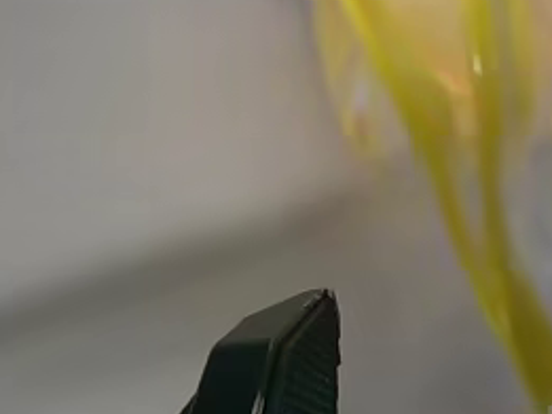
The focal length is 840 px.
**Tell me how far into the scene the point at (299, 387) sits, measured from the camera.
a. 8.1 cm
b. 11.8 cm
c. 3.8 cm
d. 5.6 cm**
a. 8.1 cm

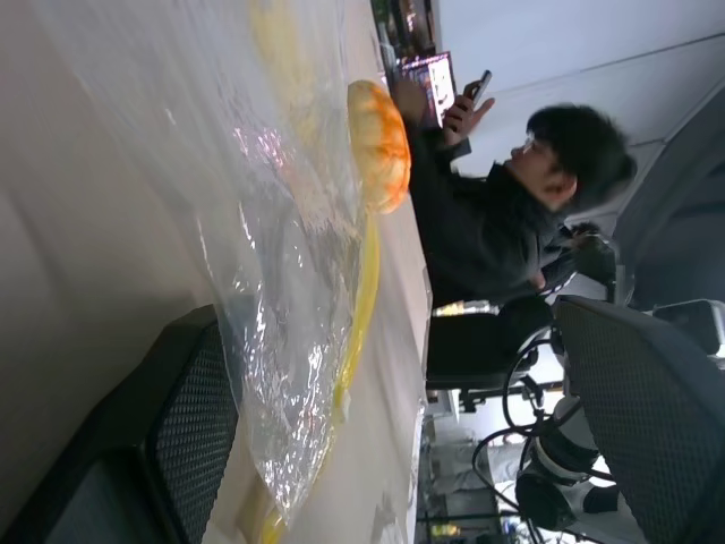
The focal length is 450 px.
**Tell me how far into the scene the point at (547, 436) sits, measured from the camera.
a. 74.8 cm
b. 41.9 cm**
b. 41.9 cm

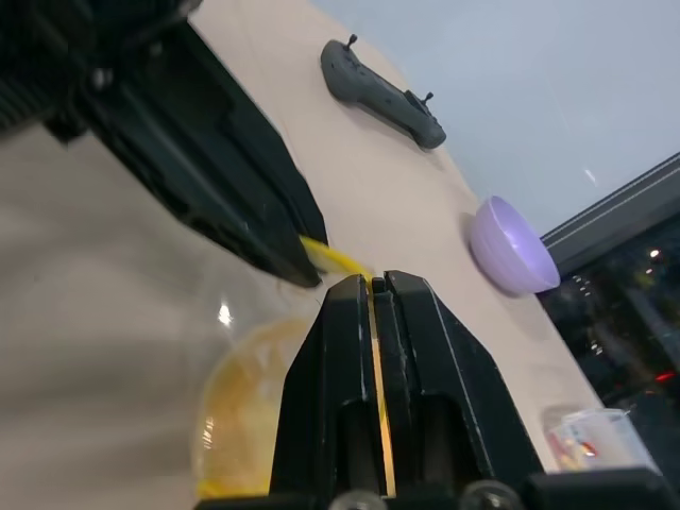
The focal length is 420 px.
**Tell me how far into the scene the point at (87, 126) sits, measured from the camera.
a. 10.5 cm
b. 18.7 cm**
a. 10.5 cm

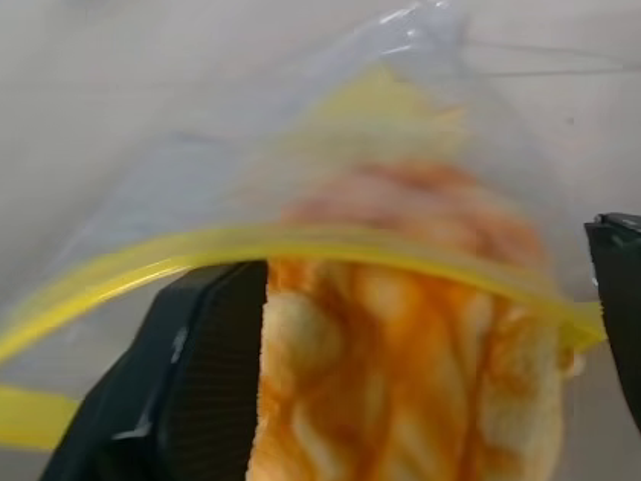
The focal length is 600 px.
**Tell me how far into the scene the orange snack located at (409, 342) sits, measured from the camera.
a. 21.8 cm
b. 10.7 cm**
b. 10.7 cm

